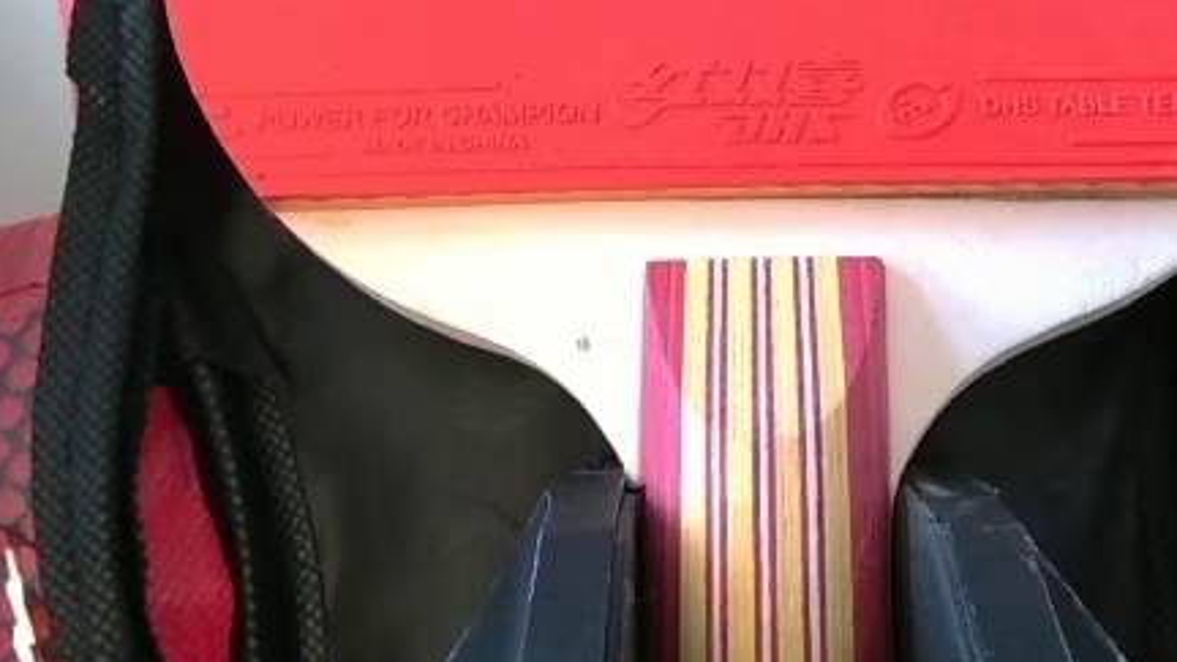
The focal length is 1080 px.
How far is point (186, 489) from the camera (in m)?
0.138
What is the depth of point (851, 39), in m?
0.123
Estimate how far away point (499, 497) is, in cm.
14.4
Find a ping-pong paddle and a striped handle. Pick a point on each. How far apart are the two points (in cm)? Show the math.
Ping-pong paddle: at (584, 61), depth ≈ 12.5 cm
Striped handle: at (764, 369), depth ≈ 11.7 cm
Offset in the image plane ≈ 4.2 cm
Depth offset = 12.5 - 11.7 = 0.8 cm
Total distance = sqrt(offset in the image plane^2 + depth offset^2) = sqrt(4.2^2 + 0.8^2) = 4.3 cm
